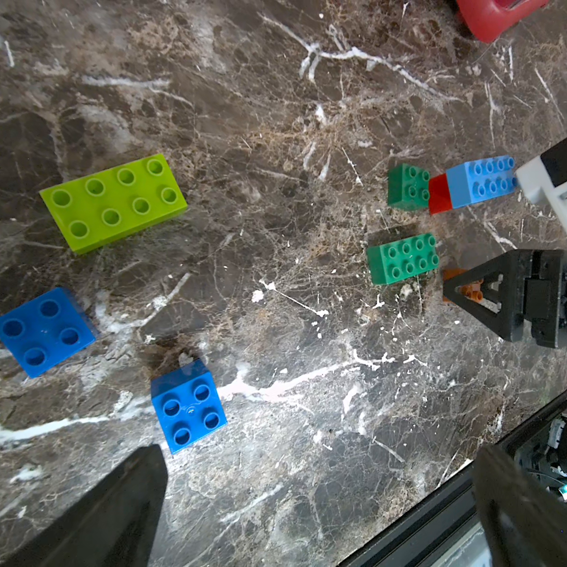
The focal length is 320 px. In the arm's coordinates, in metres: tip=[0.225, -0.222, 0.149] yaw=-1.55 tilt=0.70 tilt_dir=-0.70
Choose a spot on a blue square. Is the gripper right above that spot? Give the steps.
Blue square: pixel (188, 404)
Spot straight below the gripper: (215, 370)
Error right in the picture ~ -0.023 m
Error up in the picture ~ -0.008 m
Picture right, in the arm's axes = (cos(yaw), sin(yaw)) = (cos(-1.55), sin(-1.55)) = (0.021, -1.000)
Picture up, in the arm's axes = (-sin(yaw), cos(yaw)) = (1.000, 0.021)
Move = error right * picture right + error up * picture up = -0.023 * (0.021, -1.000) + (-0.008) * (1.000, 0.021) = (-0.008, 0.023) m
Target = tip + move = (0.225, -0.222) + (-0.008, 0.023) = (0.217, -0.199) m
Length of the move = sqrt((-0.008)**2 + 0.023**2) = 0.024 m
Lined up (within 0.02 m)? 0.024 >= 0.02, so no
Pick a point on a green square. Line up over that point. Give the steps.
Green square: pixel (408, 186)
Spot straight below the gripper: (215, 370)
Error right in the picture ~ 0.161 m
Error up in the picture ~ 0.139 m
Picture right, in the arm's axes = (cos(yaw), sin(yaw)) = (cos(-1.55), sin(-1.55)) = (0.021, -1.000)
Picture up, in the arm's axes = (-sin(yaw), cos(yaw)) = (1.000, 0.021)
Move = error right * picture right + error up * picture up = 0.161 * (0.021, -1.000) + 0.139 * (1.000, 0.021) = (0.142, -0.158) m
Target = tip + move = (0.225, -0.222) + (0.142, -0.158) = (0.367, -0.380) m
Length of the move = sqrt(0.142**2 + (-0.158)**2) = 0.212 m
Lined up to begin with (within 0.02 m)? 0.212 >= 0.02, so no
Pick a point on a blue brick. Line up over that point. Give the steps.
Blue brick: pixel (479, 179)
Spot straight below the gripper: (215, 370)
Error right in the picture ~ 0.201 m
Error up in the picture ~ 0.139 m
Picture right, in the arm's axes = (cos(yaw), sin(yaw)) = (cos(-1.55), sin(-1.55)) = (0.021, -1.000)
Picture up, in the arm's axes = (-sin(yaw), cos(yaw)) = (1.000, 0.021)
Move = error right * picture right + error up * picture up = 0.201 * (0.021, -1.000) + 0.139 * (1.000, 0.021) = (0.143, -0.198) m
Target = tip + move = (0.225, -0.222) + (0.143, -0.198) = (0.368, -0.420) m
Length of the move = sqrt(0.143**2 + (-0.198)**2) = 0.244 m
Lined up to begin with (within 0.02 m)? 0.244 >= 0.02, so no
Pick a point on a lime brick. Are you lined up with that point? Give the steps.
Lime brick: pixel (115, 201)
Spot straight below the gripper: (215, 370)
Error right in the picture ~ -0.059 m
Error up in the picture ~ 0.096 m
Picture right, in the arm's axes = (cos(yaw), sin(yaw)) = (cos(-1.55), sin(-1.55)) = (0.021, -1.000)
Picture up, in the arm's axes = (-sin(yaw), cos(yaw)) = (1.000, 0.021)
Move = error right * picture right + error up * picture up = -0.059 * (0.021, -1.000) + 0.096 * (1.000, 0.021) = (0.095, 0.061) m
Target = tip + move = (0.225, -0.222) + (0.095, 0.061) = (0.320, -0.161) m
Length of the move = sqrt(0.095**2 + 0.061**2) = 0.113 m
Lined up (within 0.02 m)? 0.113 >= 0.02, so no
